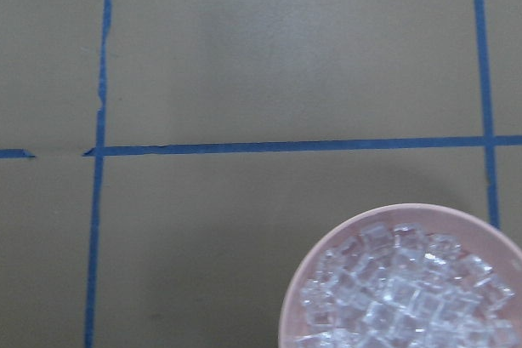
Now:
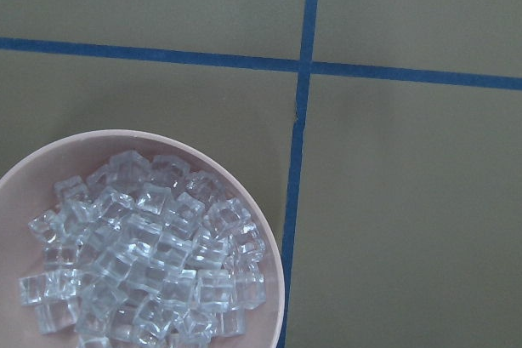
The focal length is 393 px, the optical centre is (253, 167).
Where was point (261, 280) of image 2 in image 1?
[508, 325]
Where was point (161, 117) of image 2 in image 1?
[374, 194]
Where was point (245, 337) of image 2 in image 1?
out of view
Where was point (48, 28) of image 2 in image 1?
[274, 132]
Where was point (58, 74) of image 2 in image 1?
[284, 167]
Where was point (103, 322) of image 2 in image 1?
out of view
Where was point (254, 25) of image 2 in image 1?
[442, 112]
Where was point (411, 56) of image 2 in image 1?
out of view
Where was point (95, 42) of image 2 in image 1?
[312, 139]
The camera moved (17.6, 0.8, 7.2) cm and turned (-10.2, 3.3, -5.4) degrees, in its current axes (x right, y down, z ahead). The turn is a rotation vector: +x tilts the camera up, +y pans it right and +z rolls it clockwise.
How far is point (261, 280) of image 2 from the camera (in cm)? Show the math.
Same point in image 1: (508, 325)
Lens distortion: small
With the camera's turn undone = (508, 325) rotated by (10.2, -3.3, 5.4) degrees = (453, 265)
Shift in x = 453 - 261 = 192 px
Pixels from centre = 453 - 253 = 200 px
Depth = (focal length * move right - pixels from centre * move ahead) / shift = (393 * 17.6 - 200 * 7.2) / 192 = (6916.8 - 1440) / 192 = 5476.8 / 192 = 28.5 cm
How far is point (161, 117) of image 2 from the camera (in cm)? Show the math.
Same point in image 1: (374, 194)
Lens distortion: small
With the camera's turn undone = (374, 194) rotated by (10.2, -3.3, 5.4) degrees = (350, 134)
Shift in x = 350 - 161 = 189 px
Pixels from centre = 350 - 253 = 97 px
Depth = (focal length * move right - pixels from centre * move ahead) / shift = (393 * 17.6 - 97 * 7.2) / 189 = (6916.8 - 698.4) / 189 = 6218.4 / 189 = 32.9 cm
